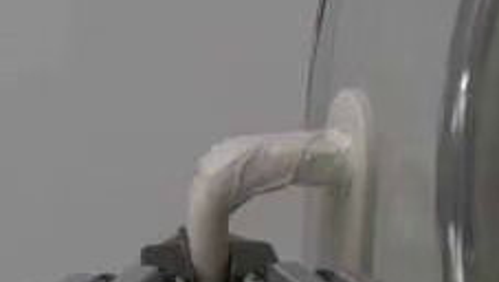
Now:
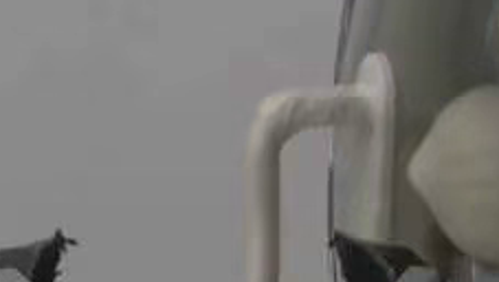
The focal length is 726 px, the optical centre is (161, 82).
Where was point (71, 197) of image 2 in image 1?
[128, 183]
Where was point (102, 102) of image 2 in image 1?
[164, 84]
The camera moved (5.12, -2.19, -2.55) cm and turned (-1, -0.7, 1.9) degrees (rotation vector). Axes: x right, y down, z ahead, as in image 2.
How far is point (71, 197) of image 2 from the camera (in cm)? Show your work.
In image 1: (128, 183)
Lens distortion: small
Without the rotation = (128, 183) rotated by (1, 0.7, -1.9) degrees = (140, 171)
Disparity in x = 140 − 71 = 69 px
Pixels from centre = 140 − 161 = -21 px
Depth = (focal length × move right − pixels from centre × move ahead) ÷ disparity = (726 × 5.12 − (-21) × (-2.55)) ÷ 69 = (3717.12 − 53.55) ÷ 69 = 3663.57 ÷ 69 = 53.1 cm
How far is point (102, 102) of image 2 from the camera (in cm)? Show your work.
In image 1: (164, 84)
Lens distortion: small
Without the rotation = (164, 84) rotated by (1, 0.7, -1.9) degrees = (173, 71)
Disparity in x = 173 − 102 = 71 px
Pixels from centre = 173 − 161 = 12 px
Depth = (focal length × move right − pixels from centre × move ahead) ÷ disparity = (726 × 5.12 − 12 × (-2.55)) ÷ 71 = (3717.12 − (-30.6)) ÷ 71 = 3747.72 ÷ 71 = 52.8 cm
